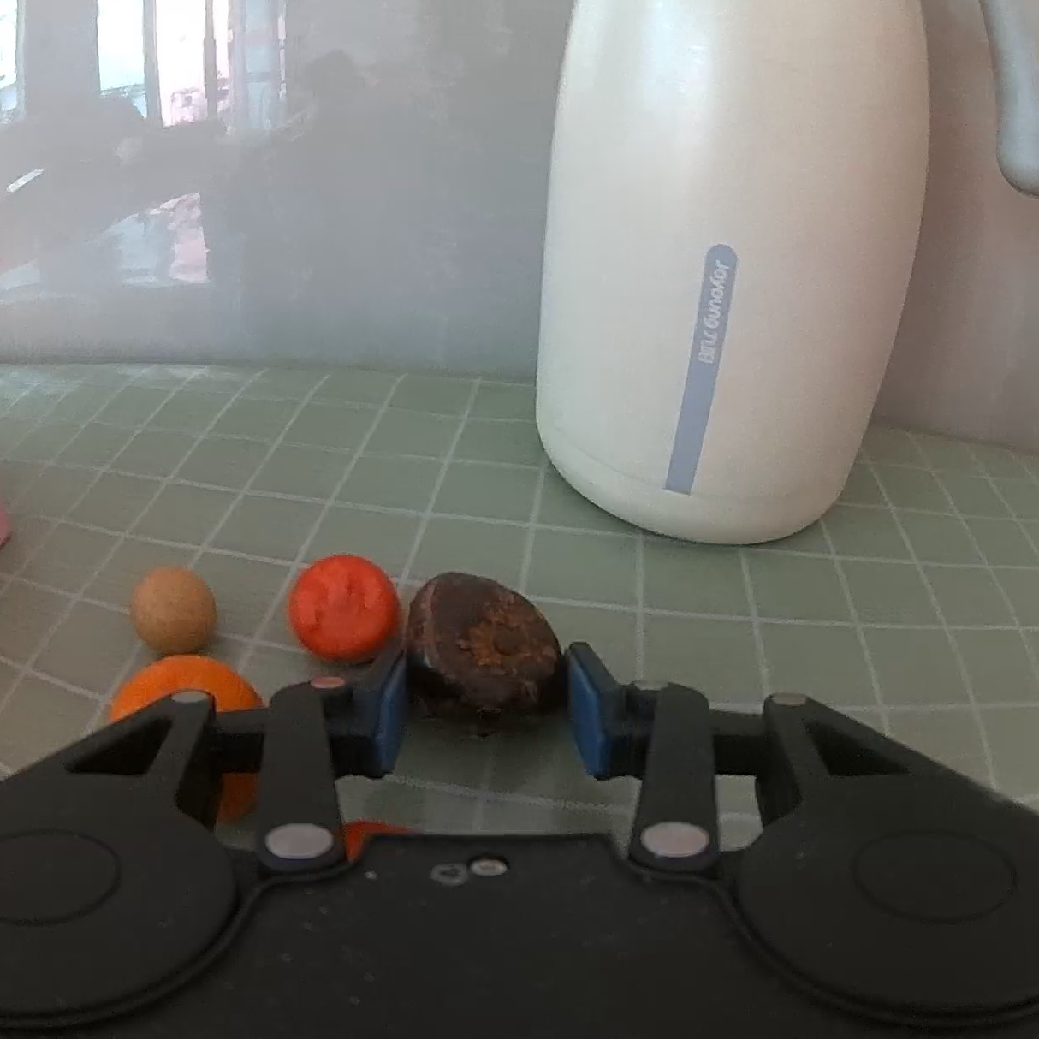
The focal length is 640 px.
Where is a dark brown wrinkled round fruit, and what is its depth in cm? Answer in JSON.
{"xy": [483, 650], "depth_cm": 12.3}
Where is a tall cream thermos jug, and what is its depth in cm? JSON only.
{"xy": [739, 148], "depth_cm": 13.6}
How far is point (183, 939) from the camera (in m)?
0.040
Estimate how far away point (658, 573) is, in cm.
20.0
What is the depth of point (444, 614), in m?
0.126
